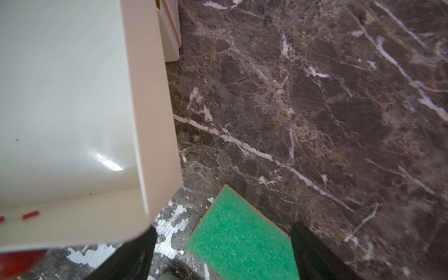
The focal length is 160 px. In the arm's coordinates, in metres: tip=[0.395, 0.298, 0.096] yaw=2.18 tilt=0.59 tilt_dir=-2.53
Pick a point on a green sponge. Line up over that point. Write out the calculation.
Green sponge: at (242, 242)
Where the gripper would land: (223, 202)
Offset right in the picture ~ 0.019 m
Offset up in the picture ~ -0.036 m
Picture right, in the arm's axes = (cos(yaw), sin(yaw)) = (cos(2.18), sin(2.18)) = (-0.572, 0.820)
Picture up, in the arm's axes = (-sin(yaw), cos(yaw)) = (-0.820, -0.572)
Move = offset right * picture right + offset up * picture up = 0.019 * (-0.572, 0.820) + (-0.036) * (-0.820, -0.572) = (0.019, 0.036) m
Target = tip + move = (0.395, 0.298) + (0.019, 0.036) = (0.414, 0.334) m
Length of the move = sqrt(0.019**2 + 0.036**2) = 0.041 m
Already lined up (within 0.02 m)? 0.041 >= 0.02, so no
